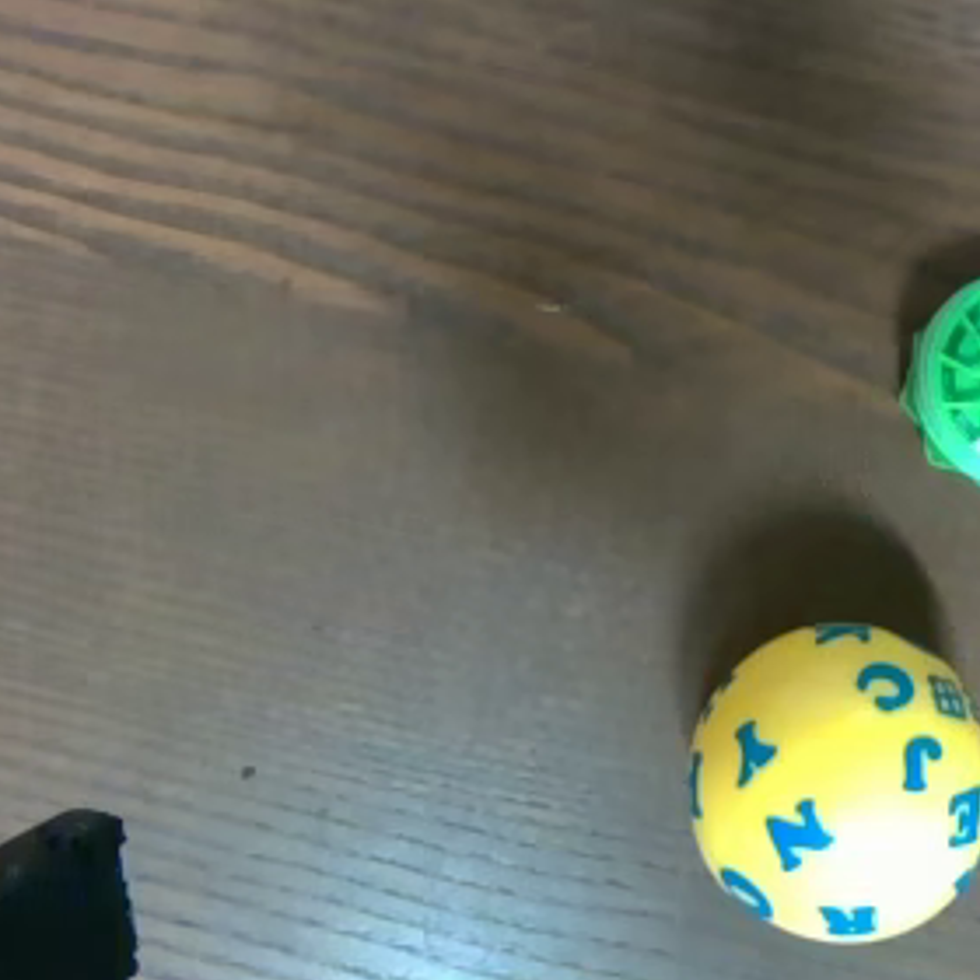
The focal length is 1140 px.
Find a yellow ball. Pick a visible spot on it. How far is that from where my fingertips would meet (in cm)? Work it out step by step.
Where the fingertips would meet: at (645, 877), depth ≈ 9.5 cm
Yellow ball: at (845, 754), depth ≈ 21.9 cm
Forward = object depth - fingertip depth = 21.9 - 9.5 = 12.4 cm
Right of the fingertips ≈ 3.7 cm
Down from the fingertips ≈ 2.0 cm
Distance = √(forward² + right² + down²) = √(12.4² + 3.7² + 2.0²) = 13.1 cm
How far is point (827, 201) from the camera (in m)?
0.297
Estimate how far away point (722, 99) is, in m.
0.298
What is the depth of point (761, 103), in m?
0.299
